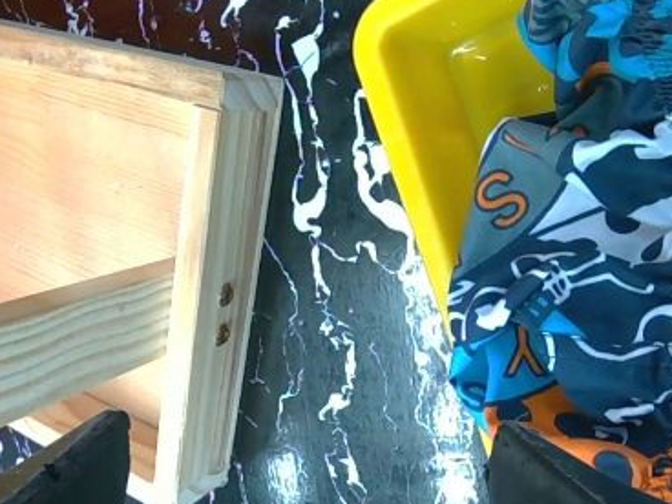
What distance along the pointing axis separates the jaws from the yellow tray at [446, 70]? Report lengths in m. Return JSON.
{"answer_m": 0.185}

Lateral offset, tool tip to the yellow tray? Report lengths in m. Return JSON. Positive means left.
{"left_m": -0.057}

